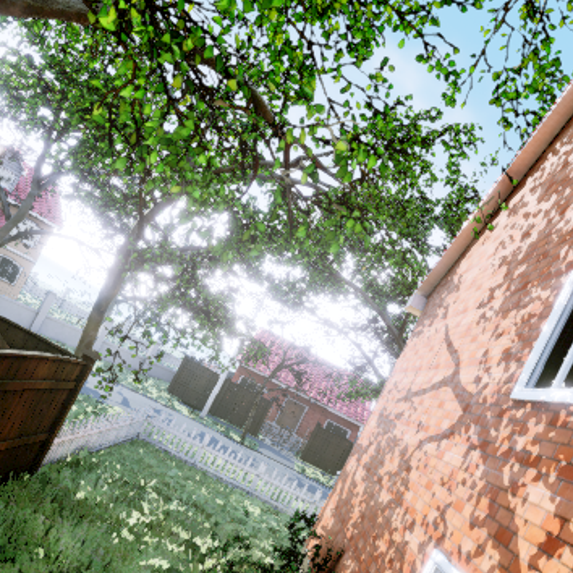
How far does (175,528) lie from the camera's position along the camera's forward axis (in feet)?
31.6

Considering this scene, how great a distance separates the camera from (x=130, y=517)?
9094 mm

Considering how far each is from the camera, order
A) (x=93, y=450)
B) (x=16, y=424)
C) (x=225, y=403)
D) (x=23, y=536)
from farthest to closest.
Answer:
(x=225, y=403), (x=93, y=450), (x=16, y=424), (x=23, y=536)

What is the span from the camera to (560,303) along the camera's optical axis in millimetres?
4909

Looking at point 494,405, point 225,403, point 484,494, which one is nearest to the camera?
point 484,494

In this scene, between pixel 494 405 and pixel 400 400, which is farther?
pixel 400 400

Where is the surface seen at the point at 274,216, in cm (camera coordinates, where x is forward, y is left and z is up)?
(548, 11, 66)

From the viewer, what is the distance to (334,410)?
36126 mm

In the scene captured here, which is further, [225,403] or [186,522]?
[225,403]

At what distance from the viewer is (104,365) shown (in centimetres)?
3053

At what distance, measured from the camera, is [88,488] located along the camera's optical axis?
9451mm

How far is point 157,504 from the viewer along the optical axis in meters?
10.4

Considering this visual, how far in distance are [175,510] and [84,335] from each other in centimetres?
902

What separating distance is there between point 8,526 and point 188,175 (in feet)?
17.7

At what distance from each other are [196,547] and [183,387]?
22.6 metres

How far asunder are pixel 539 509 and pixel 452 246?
7689 mm

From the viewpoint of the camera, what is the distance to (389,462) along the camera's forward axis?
7.65m

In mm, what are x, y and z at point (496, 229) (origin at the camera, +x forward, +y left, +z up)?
(9002, -3603, 906)

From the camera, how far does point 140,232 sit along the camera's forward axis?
1442cm

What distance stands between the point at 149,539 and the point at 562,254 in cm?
769

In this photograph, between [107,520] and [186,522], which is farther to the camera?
[186,522]

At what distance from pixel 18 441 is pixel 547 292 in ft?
25.8

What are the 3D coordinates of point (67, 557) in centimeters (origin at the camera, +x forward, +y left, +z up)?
(698, 313, -389)
